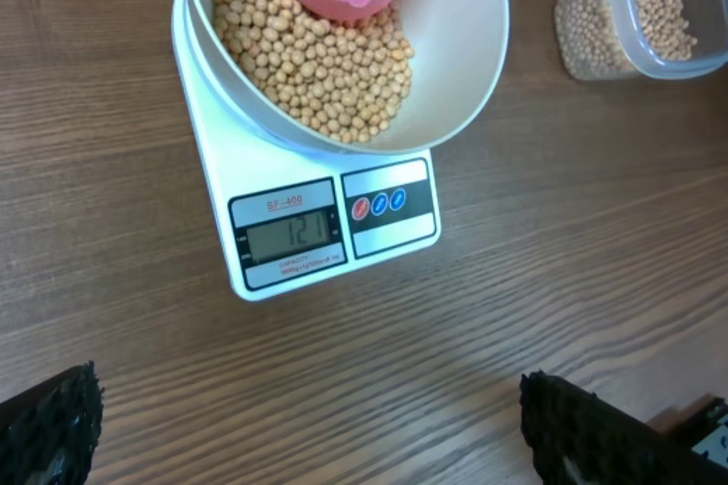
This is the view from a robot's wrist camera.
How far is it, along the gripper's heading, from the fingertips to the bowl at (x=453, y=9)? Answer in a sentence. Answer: Measured along the approach axis, the fingertips are short of the bowl at (x=453, y=9) by 219 mm.
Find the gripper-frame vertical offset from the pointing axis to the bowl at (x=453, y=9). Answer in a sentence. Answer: The gripper's vertical error to the bowl at (x=453, y=9), expressed in its own frame, is 74 mm up.
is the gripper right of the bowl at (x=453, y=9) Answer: Nope.
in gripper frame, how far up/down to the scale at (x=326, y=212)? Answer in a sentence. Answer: The gripper's vertical error to the scale at (x=326, y=212), expressed in its own frame, is 39 mm down.
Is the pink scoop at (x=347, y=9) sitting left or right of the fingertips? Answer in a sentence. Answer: In this image, the pink scoop at (x=347, y=9) sits on the gripper's right.
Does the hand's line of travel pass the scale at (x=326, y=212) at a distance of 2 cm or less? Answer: Nope.
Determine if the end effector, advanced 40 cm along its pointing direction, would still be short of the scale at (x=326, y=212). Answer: Nope.
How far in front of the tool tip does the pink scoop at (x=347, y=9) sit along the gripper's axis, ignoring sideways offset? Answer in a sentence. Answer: Measured along the approach axis, the fingertips are short of the pink scoop at (x=347, y=9) by 196 mm.
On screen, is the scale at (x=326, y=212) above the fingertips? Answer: Yep.
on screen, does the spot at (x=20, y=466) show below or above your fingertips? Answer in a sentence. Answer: In the image, the spot at (x=20, y=466) is below the fingertips.
